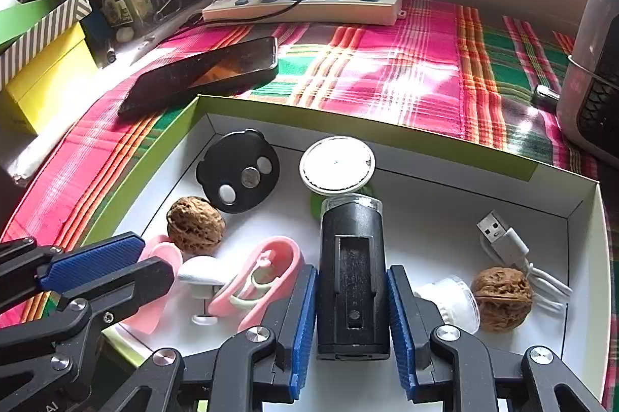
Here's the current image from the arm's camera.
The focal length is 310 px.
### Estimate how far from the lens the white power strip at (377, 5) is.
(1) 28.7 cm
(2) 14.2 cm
(1) 28.7 cm

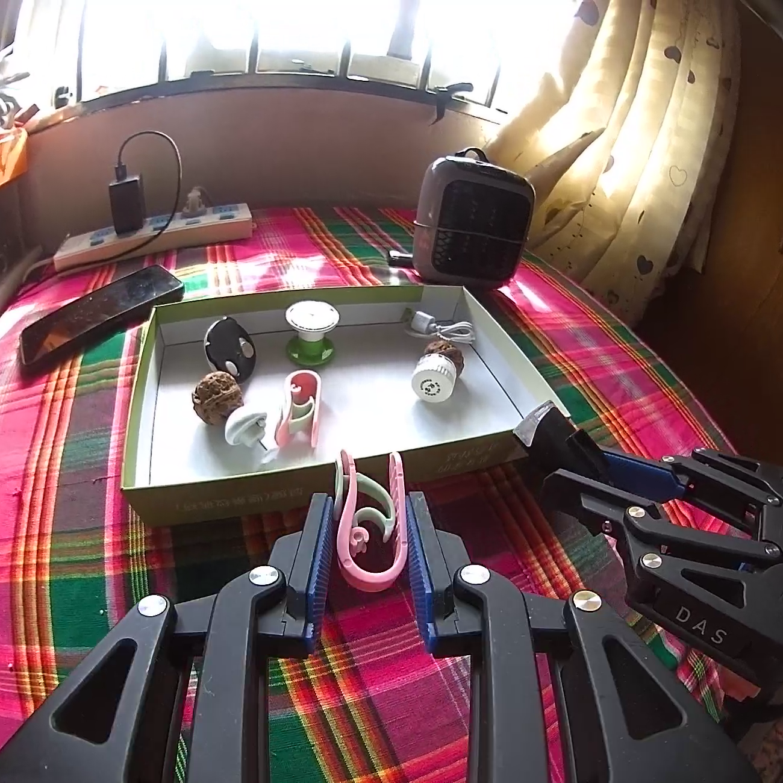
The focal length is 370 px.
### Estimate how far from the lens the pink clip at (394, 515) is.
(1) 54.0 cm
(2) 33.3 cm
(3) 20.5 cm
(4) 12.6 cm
(4) 12.6 cm

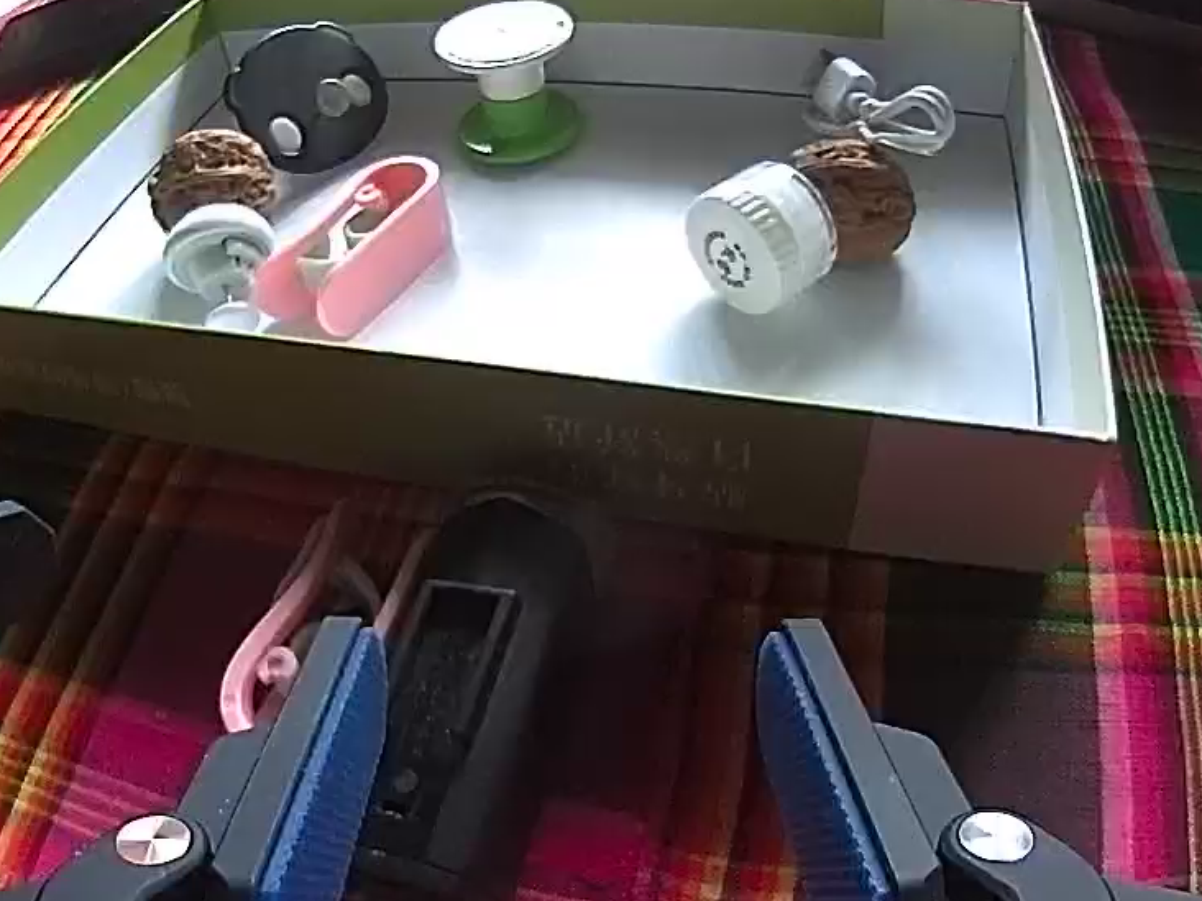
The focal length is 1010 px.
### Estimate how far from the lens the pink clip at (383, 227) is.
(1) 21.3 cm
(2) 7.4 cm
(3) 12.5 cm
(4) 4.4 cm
(1) 21.3 cm

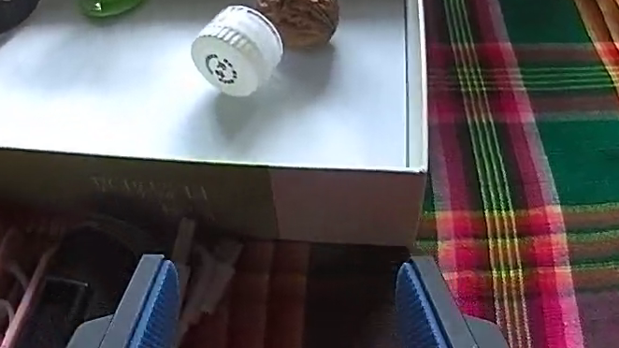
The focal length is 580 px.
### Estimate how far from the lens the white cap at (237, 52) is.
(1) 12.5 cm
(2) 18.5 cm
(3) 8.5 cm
(2) 18.5 cm

